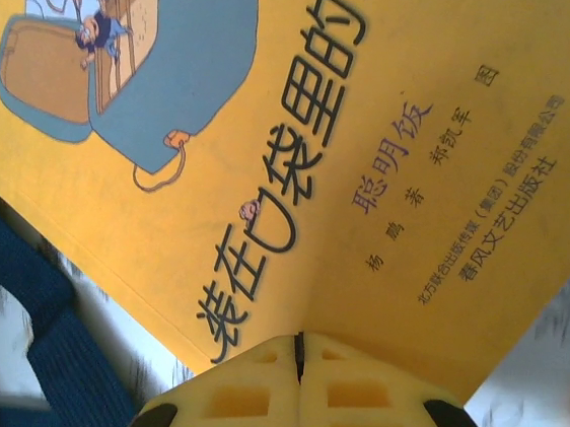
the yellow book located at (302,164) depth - 94 mm
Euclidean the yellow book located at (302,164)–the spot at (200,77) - 37 mm
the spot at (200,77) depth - 104 mm
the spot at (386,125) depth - 85 mm
